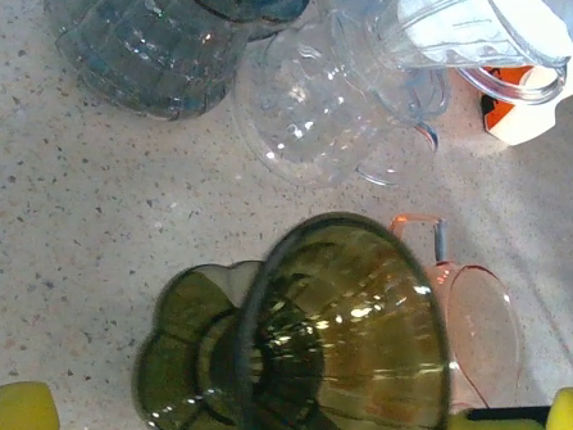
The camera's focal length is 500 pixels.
Compute the depth of the point at (363,168) in camera coordinates.
A. 0.391 metres
B. 0.766 metres
A.
Compute the depth of the point at (492,126) in camera coordinates.
A. 0.527 metres
B. 1.139 metres
A.
Compute the depth of the point at (305,132) in camera coordinates.
A. 0.208 metres
B. 0.308 metres
C. 0.676 metres
D. 0.456 metres
B.
Compute the depth of the point at (271,17) in camera coordinates.
A. 0.028 metres
B. 0.055 metres
C. 0.219 metres
D. 0.110 metres
C.
Compute the depth of the point at (119,245) in camera coordinates.
A. 0.255 metres
B. 0.373 metres
A.
Compute the depth of the point at (227,215) in camera coordinates.
A. 0.445 metres
B. 0.203 metres
C. 0.301 metres
C.
Estimate the camera's range to the point at (382,94).
A. 0.260 metres
B. 0.549 metres
C. 0.378 metres
A.
